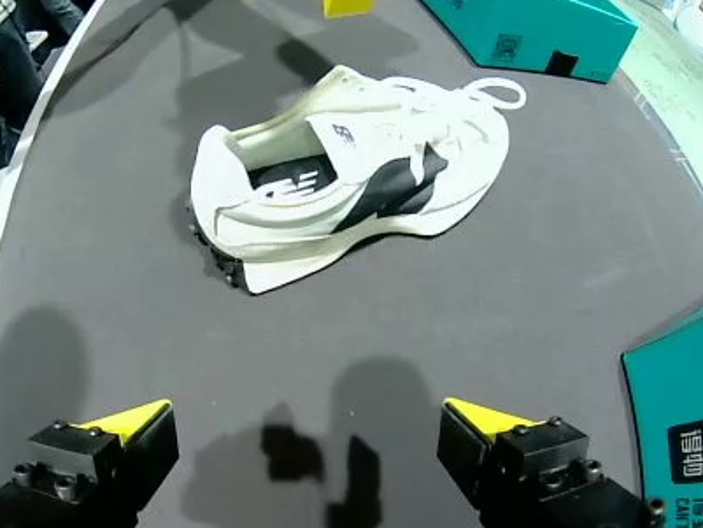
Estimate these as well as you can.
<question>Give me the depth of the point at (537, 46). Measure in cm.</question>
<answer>Roughly 41.2 centimeters.</answer>
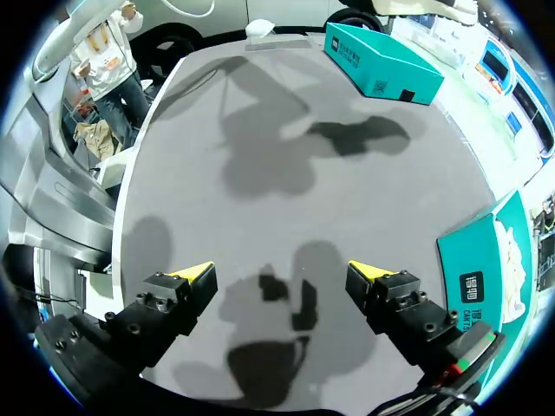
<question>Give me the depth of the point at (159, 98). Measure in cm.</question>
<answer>Roughly 46.2 centimeters.</answer>
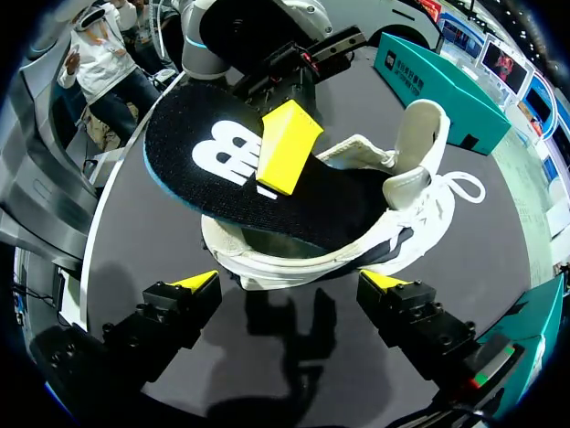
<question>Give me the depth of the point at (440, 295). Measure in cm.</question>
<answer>Roughly 17.6 centimeters.</answer>
